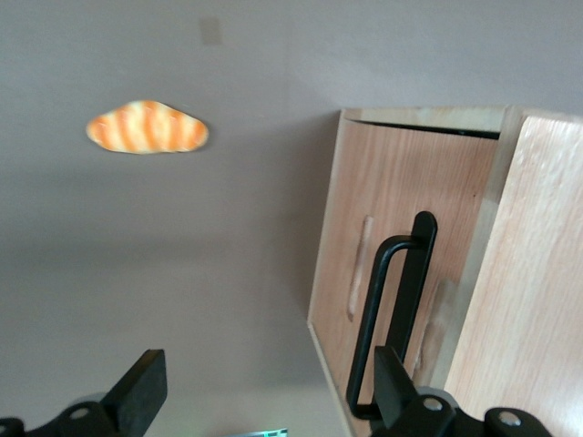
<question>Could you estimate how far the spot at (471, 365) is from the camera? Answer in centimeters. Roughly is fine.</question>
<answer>I'd estimate 22 cm.</answer>
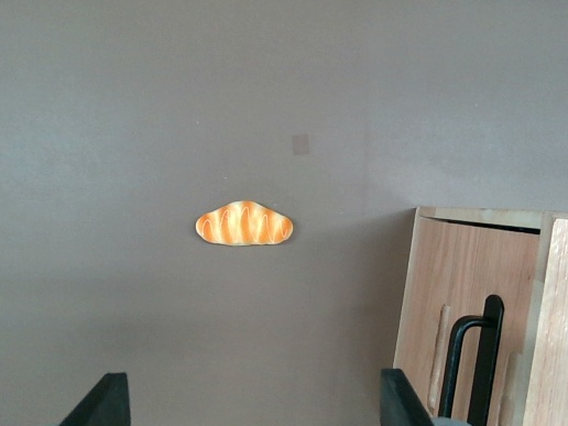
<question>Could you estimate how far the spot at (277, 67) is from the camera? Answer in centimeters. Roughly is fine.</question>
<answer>I'd estimate 62 cm.</answer>
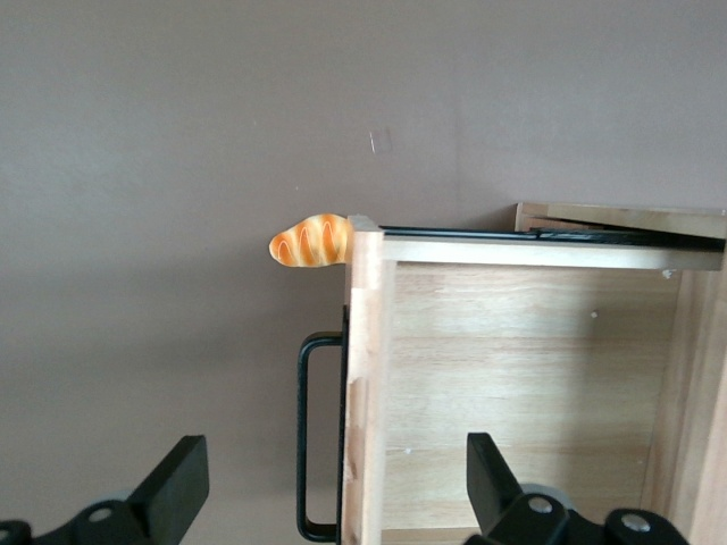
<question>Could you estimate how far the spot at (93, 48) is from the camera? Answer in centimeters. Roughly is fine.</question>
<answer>I'd estimate 50 cm.</answer>
